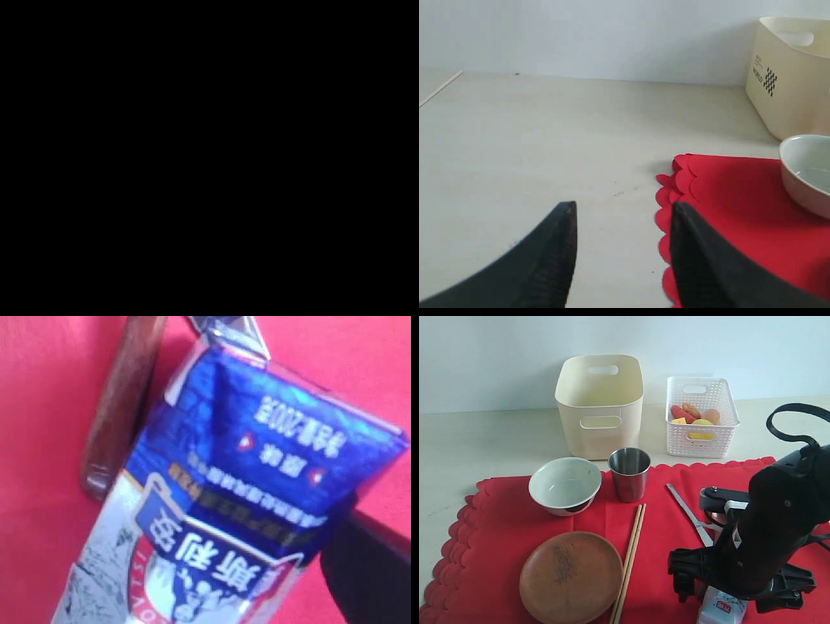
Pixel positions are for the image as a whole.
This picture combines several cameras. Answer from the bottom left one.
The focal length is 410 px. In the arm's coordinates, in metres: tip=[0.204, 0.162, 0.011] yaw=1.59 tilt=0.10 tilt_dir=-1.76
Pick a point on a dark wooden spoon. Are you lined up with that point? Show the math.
Dark wooden spoon: pixel (136, 364)
Where the gripper would land: (157, 540)
Gap right in the image ≈ -0.008 m
Gap up in the image ≈ 0.049 m
Image right, in the arm's axes = (cos(yaw), sin(yaw)) = (cos(1.59), sin(1.59)) = (-0.019, 1.000)
Image up, in the arm's axes = (-sin(yaw), cos(yaw)) = (-1.000, -0.019)
Move = gap right × image right + gap up × image up = -0.008 × (-0.019, 1.000) + 0.049 × (-1.000, -0.019) = (-0.049, -0.009) m
New position = tip + move = (0.204, 0.162) + (-0.049, -0.009) = (0.155, 0.153) m
Distance to move = √((-0.049)² + (-0.009)²) = 0.050 m
Lined up (within 0.02 m)? 0.050 ≥ 0.02, so no
